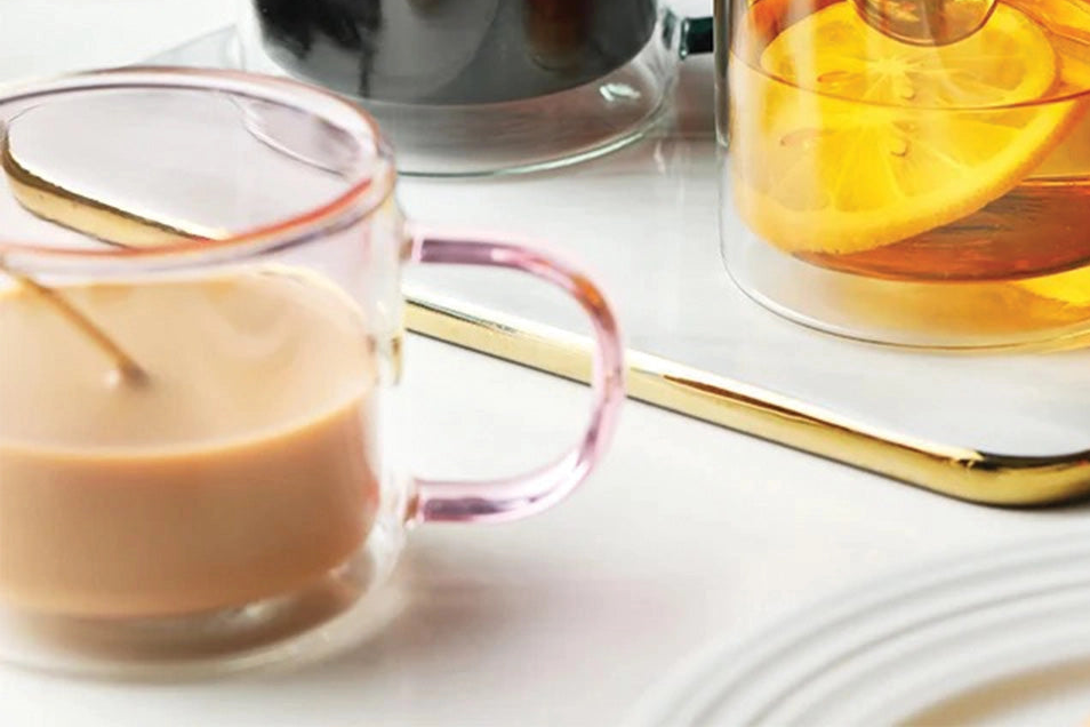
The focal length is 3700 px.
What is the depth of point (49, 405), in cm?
56.3
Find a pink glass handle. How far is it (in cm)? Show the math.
Position in the image: (602, 393)
Edge pixels: (512, 520), (539, 256)
Size in the image = √((539 - 512)² + (520 - 256)²) = 265 px
Actual size ≈ 4.2 cm
Distance from the camera = focal length · actual size / size in the image = 3700 · 4.2 / 265 = 58.6 cm
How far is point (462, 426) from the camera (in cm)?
65.1
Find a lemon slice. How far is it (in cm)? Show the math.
Position in the image: (886, 128)
Edge pixels: (732, 164), (1072, 103)
Size in the image = √((1072 - 732)² + (164 - 103)²) = 345 px
Actual size ≈ 6.1 cm
Distance from the camera = focal length · actual size / size in the image = 3700 · 6.1 / 345 = 65.4 cm
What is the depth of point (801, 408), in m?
0.641
